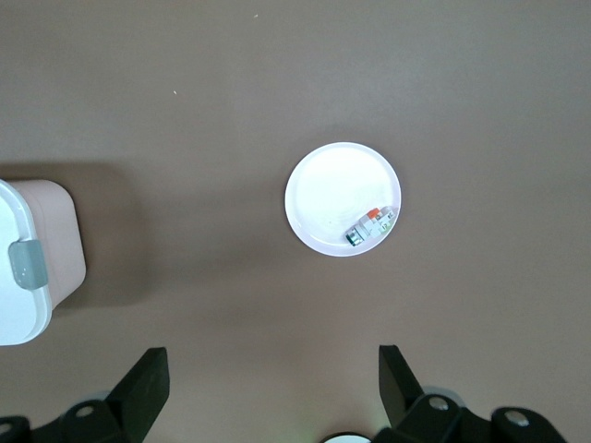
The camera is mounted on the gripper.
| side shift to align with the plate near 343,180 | 4 inches right |
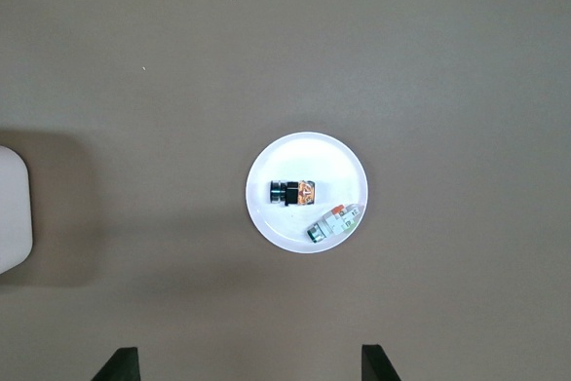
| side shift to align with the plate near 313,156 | 3 inches right |
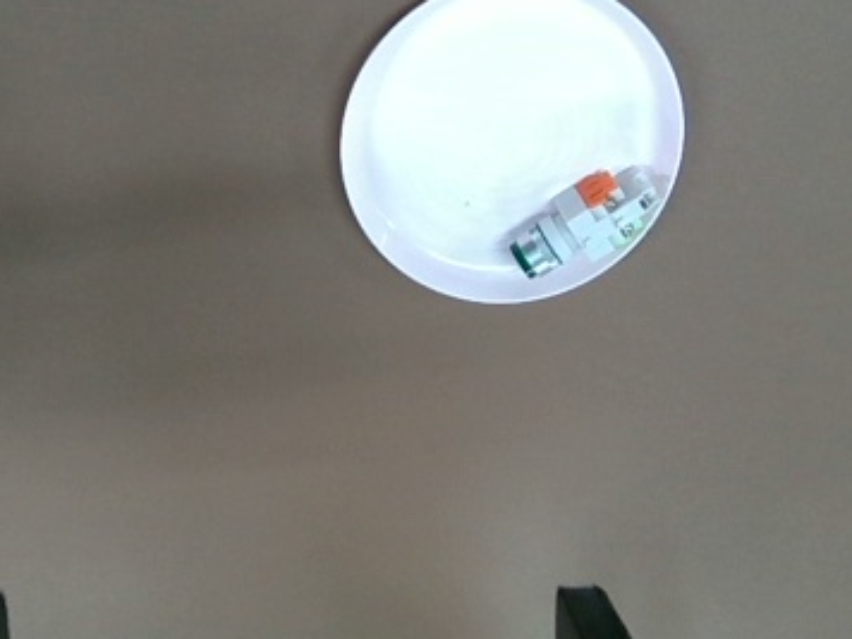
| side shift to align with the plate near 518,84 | 4 inches right |
